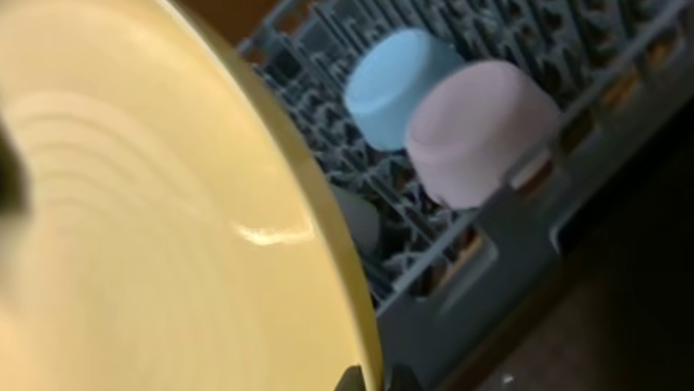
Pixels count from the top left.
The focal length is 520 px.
- how far away is point (444, 72) from the camera in this shot
Roughly is fine.
- 440 mm
- Determine whether point (249, 385) is positioned at a distance of less than 67 mm from the camera. True or false?
- false
- Going by depth from the camera, is point (605, 337) the nearer one relative to point (576, 85)? True or false?
- true
- which one closer to camera, point (528, 353) or point (220, 379)?
- point (220, 379)
- Estimate the distance from the camera to point (640, 72). Roughly is fine.
- 326 mm
- How far is point (576, 85) from point (220, 379)? Roughly is fine.
- 413 mm
